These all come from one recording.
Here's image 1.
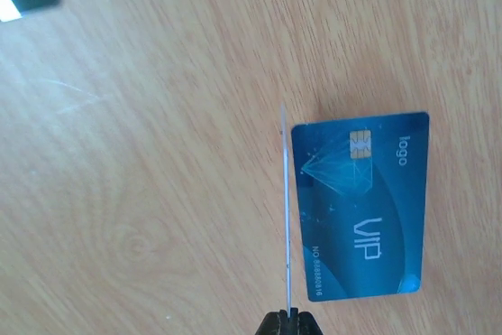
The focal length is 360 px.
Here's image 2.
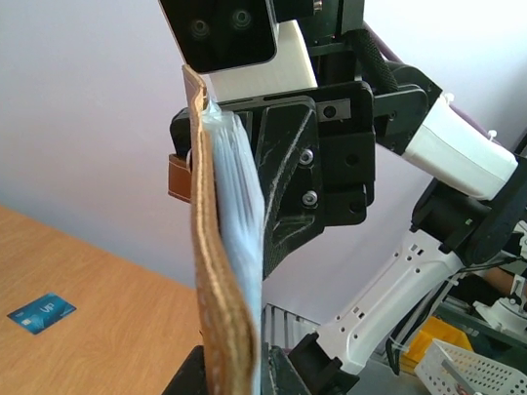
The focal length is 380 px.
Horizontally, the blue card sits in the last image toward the left.
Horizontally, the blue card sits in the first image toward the right.
